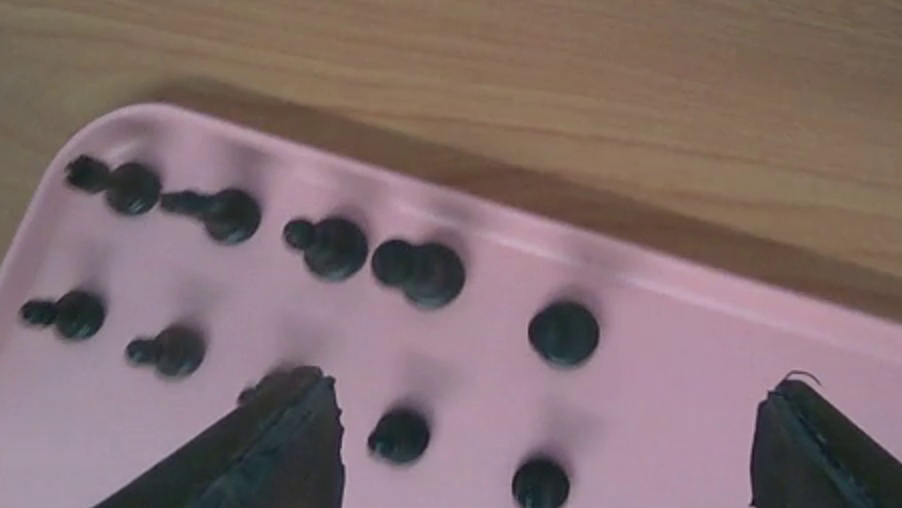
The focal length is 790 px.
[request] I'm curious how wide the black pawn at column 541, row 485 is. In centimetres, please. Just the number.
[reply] 1.4
